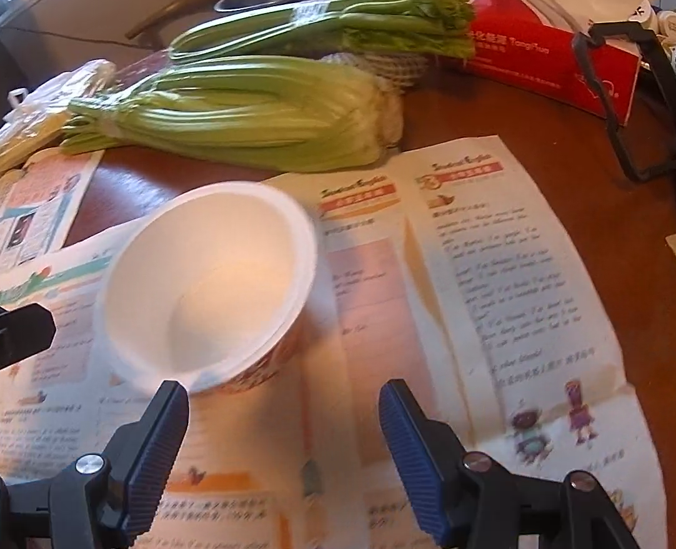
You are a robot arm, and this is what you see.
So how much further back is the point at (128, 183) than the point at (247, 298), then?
96 millimetres
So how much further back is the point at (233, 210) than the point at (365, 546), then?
60 millimetres
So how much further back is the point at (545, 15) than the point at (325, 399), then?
44 millimetres
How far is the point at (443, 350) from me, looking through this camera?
171 millimetres
